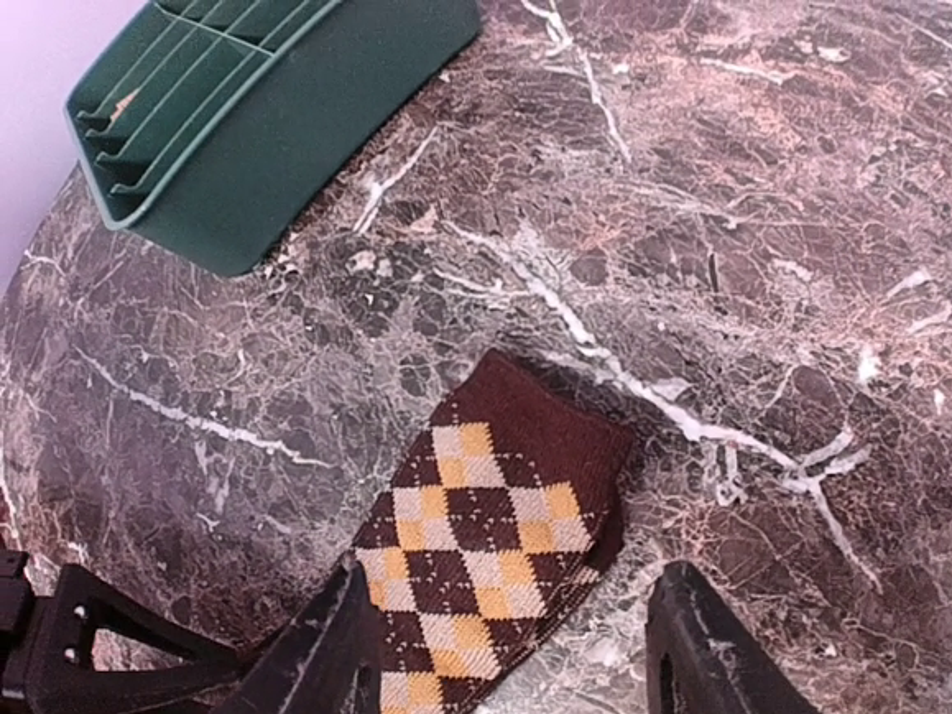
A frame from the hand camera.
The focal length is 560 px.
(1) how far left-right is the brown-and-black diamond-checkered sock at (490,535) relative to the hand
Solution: left: 9 mm
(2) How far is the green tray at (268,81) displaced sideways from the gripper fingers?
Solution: left: 112 mm
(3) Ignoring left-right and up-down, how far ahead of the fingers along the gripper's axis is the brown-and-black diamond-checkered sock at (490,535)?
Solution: approx. 79 mm
